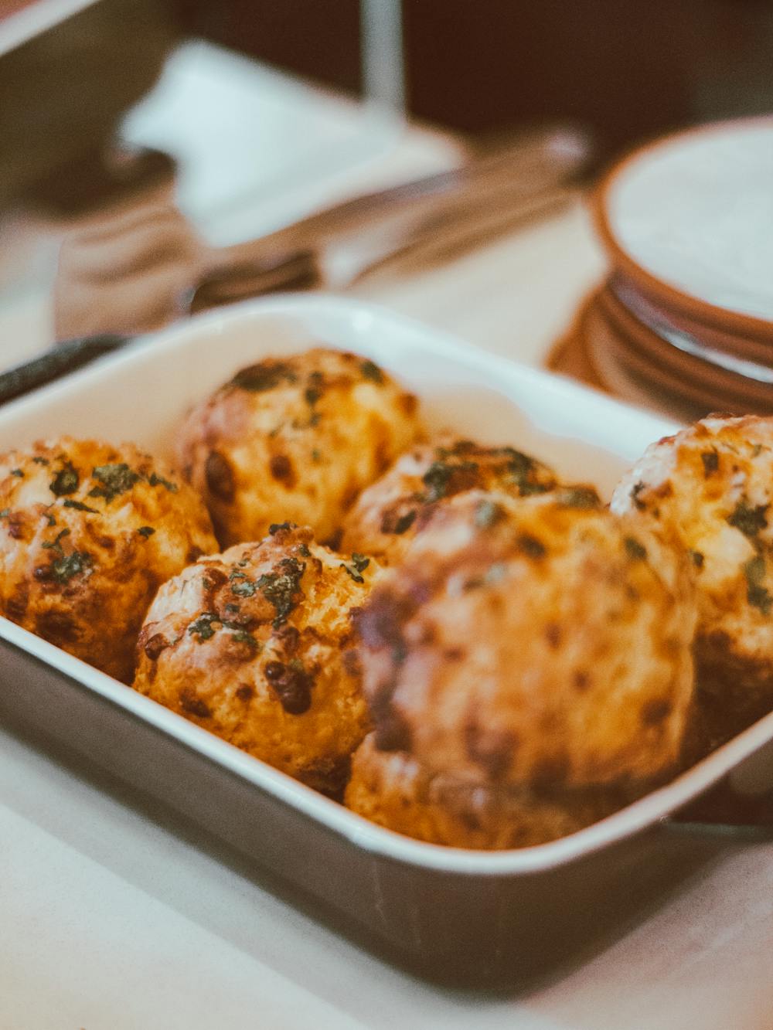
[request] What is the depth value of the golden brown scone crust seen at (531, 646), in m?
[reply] The golden brown scone crust seen at (531, 646) sits 0.330 m from the camera.
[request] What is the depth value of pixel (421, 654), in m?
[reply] The camera is separated from pixel (421, 654) by 0.334 m.
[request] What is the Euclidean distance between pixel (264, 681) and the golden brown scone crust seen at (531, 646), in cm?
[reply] The straight-line distance between pixel (264, 681) and the golden brown scone crust seen at (531, 646) is 7.8 cm.
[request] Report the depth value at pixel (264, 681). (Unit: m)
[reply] In camera coordinates, pixel (264, 681) has a depth of 0.383 m.
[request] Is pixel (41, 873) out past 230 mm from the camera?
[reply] yes
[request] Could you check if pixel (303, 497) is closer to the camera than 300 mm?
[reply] no
